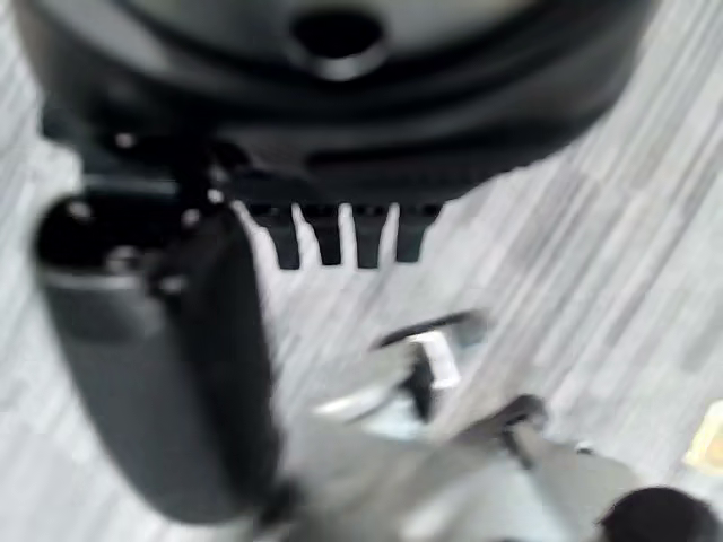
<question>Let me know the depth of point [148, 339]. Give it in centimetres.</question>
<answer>9.8 cm.</answer>
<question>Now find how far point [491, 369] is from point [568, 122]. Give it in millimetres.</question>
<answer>676 mm.</answer>
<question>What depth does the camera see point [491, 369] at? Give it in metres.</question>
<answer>0.665 m.</answer>
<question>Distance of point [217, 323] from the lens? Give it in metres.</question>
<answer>0.107 m.</answer>
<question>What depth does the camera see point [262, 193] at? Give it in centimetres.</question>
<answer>7.3 cm.</answer>
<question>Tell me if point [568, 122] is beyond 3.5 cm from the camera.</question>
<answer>Yes.</answer>
